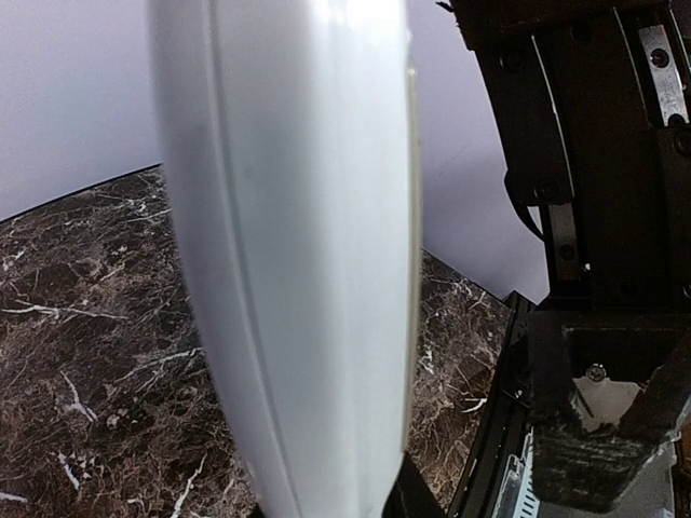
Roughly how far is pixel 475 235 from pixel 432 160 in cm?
18.2

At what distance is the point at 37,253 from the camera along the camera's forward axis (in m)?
0.393

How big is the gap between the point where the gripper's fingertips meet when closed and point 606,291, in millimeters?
96

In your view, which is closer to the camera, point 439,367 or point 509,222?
point 439,367

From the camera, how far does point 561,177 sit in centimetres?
9.3

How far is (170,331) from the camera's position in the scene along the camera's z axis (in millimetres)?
399

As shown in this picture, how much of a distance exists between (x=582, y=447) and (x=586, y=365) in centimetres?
4.8

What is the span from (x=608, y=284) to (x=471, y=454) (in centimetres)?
7.0

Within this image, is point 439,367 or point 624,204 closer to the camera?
point 624,204

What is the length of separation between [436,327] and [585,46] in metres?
0.525

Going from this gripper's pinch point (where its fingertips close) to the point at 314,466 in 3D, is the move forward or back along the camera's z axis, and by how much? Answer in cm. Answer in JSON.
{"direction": "back", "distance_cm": 4.2}

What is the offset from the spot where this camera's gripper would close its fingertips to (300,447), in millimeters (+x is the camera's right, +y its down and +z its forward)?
(-8, -27, -43)

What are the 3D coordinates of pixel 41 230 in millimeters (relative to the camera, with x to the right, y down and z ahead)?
(-433, -45, 423)

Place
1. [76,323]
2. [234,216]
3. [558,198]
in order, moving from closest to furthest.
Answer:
1. [234,216]
2. [558,198]
3. [76,323]

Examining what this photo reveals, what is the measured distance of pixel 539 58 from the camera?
0.084 m

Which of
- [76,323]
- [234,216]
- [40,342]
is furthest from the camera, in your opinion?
[76,323]

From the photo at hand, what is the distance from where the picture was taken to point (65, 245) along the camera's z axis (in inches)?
16.68

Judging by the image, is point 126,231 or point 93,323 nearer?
point 93,323

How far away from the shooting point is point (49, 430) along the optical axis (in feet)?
0.832

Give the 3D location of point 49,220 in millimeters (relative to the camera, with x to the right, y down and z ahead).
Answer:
(-436, -61, 442)

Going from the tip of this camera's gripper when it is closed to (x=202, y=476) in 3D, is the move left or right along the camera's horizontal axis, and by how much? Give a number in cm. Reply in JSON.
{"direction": "left", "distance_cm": 3.3}

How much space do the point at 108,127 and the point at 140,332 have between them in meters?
0.383

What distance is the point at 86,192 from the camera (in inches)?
20.38

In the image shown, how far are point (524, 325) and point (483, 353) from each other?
0.157 m

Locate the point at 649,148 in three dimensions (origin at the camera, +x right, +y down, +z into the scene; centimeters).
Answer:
(8.8, -3.2, 7.5)

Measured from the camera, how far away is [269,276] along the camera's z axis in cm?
4.1

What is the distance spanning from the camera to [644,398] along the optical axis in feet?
0.176
